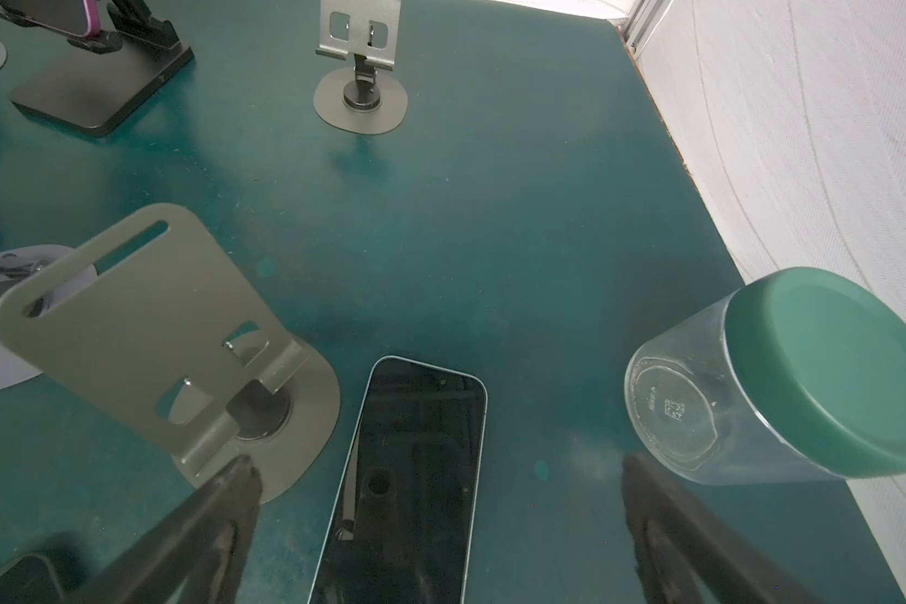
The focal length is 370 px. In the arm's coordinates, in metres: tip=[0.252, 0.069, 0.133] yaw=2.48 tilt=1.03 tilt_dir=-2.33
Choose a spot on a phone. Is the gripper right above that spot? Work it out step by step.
Phone: at (396, 550)
Going straight down, the gripper lands at: (399, 493)
Gap right in the image ≈ -0.001 m
Gap up in the image ≈ -0.023 m
Image right, in the arm's axes = (cos(yaw), sin(yaw)) = (cos(2.48), sin(2.48)) = (-0.789, 0.614)
Image up, in the arm's axes = (-sin(yaw), cos(yaw)) = (-0.614, -0.789)
Move = gap right * image right + gap up * image up = -0.001 * (-0.789, 0.614) + (-0.023) * (-0.614, -0.789) = (0.015, 0.018) m
New position = tip + move = (0.252, 0.069) + (0.015, 0.018) = (0.267, 0.087) m
Length of the move = sqrt(0.015^2 + 0.018^2) = 0.023 m
Lined up (within 0.02 m)? 0.023 >= 0.02, so no
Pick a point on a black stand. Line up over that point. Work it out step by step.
Black stand: at (93, 87)
Going straight down, the gripper lands at: (399, 493)
Gap right in the image ≈ -0.249 m
Gap up in the image ≈ 0.255 m
Image right, in the arm's axes = (cos(yaw), sin(yaw)) = (cos(2.48), sin(2.48)) = (-0.789, 0.614)
Image up, in the arm's axes = (-sin(yaw), cos(yaw)) = (-0.614, -0.789)
Move = gap right * image right + gap up * image up = -0.249 * (-0.789, 0.614) + 0.255 * (-0.614, -0.789) = (0.040, -0.354) m
New position = tip + move = (0.252, 0.069) + (0.040, -0.354) = (0.292, -0.285) m
Length of the move = sqrt(0.040^2 + (-0.354)^2) = 0.356 m
Lined up before moving (within 0.02 m)? 0.356 >= 0.02, so no
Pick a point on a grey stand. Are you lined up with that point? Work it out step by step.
Grey stand: at (133, 340)
Going straight down, the gripper lands at: (399, 493)
Gap right in the image ≈ -0.098 m
Gap up in the image ≈ 0.039 m
Image right, in the arm's axes = (cos(yaw), sin(yaw)) = (cos(2.48), sin(2.48)) = (-0.789, 0.614)
Image up, in the arm's axes = (-sin(yaw), cos(yaw)) = (-0.614, -0.789)
Move = gap right * image right + gap up * image up = -0.098 * (-0.789, 0.614) + 0.039 * (-0.614, -0.789) = (0.053, -0.091) m
New position = tip + move = (0.252, 0.069) + (0.053, -0.091) = (0.305, -0.022) m
Length of the move = sqrt(0.053^2 + (-0.091)^2) = 0.105 m
Lined up (within 0.02 m)? 0.105 >= 0.02, so no
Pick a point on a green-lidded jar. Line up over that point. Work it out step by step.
Green-lidded jar: at (793, 386)
Going straight down, the gripper lands at: (399, 493)
Gap right in the image ≈ 0.145 m
Gap up in the image ≈ 0.030 m
Image right, in the arm's axes = (cos(yaw), sin(yaw)) = (cos(2.48), sin(2.48)) = (-0.789, 0.614)
Image up, in the arm's axes = (-sin(yaw), cos(yaw)) = (-0.614, -0.789)
Move = gap right * image right + gap up * image up = 0.145 * (-0.789, 0.614) + 0.030 * (-0.614, -0.789) = (-0.133, 0.065) m
New position = tip + move = (0.252, 0.069) + (-0.133, 0.065) = (0.119, 0.134) m
Length of the move = sqrt((-0.133)^2 + 0.065^2) = 0.148 m
Lined up before moving (within 0.02 m)? 0.148 >= 0.02, so no
